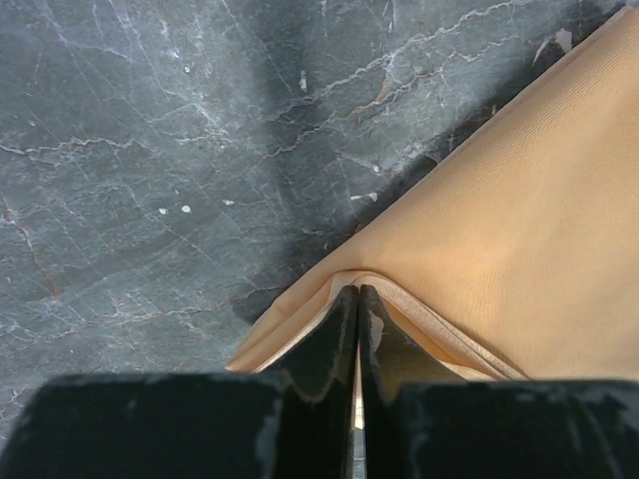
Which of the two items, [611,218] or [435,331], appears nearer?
[611,218]

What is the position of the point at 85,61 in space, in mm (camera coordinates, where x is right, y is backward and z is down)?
(-60, -116, -46)

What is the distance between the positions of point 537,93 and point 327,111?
0.203ft

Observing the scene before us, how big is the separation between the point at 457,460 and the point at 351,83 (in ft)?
0.361

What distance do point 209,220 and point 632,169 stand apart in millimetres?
144

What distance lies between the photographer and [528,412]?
3.0 cm

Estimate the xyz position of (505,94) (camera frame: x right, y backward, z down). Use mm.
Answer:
(56, -125, -44)

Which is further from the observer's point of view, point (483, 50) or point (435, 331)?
point (435, 331)

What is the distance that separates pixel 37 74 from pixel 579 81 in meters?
0.146

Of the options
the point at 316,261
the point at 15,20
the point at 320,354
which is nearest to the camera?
the point at 320,354

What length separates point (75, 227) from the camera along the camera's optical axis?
0.146 meters

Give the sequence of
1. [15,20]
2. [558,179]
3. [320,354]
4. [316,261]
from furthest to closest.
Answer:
[316,261] > [558,179] > [15,20] > [320,354]

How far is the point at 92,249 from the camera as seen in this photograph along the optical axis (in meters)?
0.151

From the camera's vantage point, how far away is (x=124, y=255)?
0.504 feet

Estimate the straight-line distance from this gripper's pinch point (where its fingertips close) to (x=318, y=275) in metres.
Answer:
0.018

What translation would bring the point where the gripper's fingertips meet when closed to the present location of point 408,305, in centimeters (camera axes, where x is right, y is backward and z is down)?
(2.1, -1.6, 0.7)

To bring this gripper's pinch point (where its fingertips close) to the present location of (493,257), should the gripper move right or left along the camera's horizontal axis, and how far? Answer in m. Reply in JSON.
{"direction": "right", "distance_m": 0.052}

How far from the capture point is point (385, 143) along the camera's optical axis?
0.133 metres

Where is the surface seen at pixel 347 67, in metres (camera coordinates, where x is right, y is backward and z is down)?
(0.008, -0.119, -0.048)

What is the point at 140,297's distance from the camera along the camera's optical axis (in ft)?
0.542

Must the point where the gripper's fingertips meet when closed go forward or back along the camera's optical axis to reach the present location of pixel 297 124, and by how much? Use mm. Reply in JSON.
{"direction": "back", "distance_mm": 20}

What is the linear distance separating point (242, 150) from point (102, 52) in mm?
42

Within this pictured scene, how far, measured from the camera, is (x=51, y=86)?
0.120m

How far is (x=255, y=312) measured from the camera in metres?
0.173

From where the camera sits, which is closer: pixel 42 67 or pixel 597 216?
pixel 42 67

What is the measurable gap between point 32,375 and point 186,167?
0.395 ft

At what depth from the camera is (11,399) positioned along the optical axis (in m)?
0.195
